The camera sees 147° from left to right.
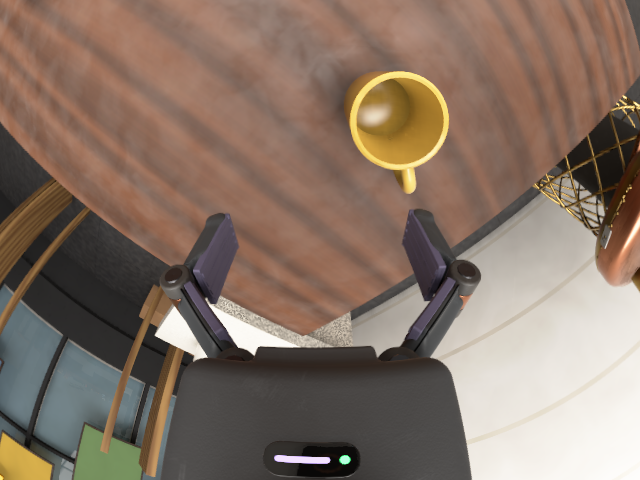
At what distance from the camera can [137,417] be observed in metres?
1.225

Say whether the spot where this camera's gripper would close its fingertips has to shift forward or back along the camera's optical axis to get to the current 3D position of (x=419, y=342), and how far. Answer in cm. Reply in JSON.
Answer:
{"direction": "back", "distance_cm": 6.2}

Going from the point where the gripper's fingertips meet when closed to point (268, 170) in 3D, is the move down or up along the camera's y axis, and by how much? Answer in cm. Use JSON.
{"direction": "up", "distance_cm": 6.5}

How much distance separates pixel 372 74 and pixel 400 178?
94mm

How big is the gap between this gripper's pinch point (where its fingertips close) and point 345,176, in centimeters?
13.4

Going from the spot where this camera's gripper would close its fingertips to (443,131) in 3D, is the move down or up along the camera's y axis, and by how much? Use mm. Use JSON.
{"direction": "up", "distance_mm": 68}

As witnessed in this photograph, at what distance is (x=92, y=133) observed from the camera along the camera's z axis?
0.198 meters

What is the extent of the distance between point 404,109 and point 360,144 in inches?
3.47

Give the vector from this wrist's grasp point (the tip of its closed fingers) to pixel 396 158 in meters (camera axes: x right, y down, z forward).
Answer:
(0.058, -0.054, 0.038)

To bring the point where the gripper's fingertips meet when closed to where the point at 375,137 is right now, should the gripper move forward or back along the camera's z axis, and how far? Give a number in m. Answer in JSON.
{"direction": "forward", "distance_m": 0.076}

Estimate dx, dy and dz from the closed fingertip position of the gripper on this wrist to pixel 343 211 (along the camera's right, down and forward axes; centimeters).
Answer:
(2.7, -2.5, 14.5)

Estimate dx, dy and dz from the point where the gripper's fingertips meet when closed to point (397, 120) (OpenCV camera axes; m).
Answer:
(0.073, -0.105, 0.071)

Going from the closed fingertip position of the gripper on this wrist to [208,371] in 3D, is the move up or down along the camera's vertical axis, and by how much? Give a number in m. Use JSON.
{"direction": "down", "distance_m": 0.039}

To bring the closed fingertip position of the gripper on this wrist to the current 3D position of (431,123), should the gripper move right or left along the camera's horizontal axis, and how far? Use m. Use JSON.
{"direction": "right", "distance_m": 0.085}

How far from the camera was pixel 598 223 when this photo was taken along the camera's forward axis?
411 mm

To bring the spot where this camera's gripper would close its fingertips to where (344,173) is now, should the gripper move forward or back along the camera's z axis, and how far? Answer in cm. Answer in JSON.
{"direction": "forward", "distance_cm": 11.4}

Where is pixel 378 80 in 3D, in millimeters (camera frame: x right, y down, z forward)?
(36, -98, 128)

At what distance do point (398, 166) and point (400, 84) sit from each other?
9.0 centimetres

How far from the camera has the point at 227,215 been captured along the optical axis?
127 mm

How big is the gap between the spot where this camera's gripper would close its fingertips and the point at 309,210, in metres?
0.147
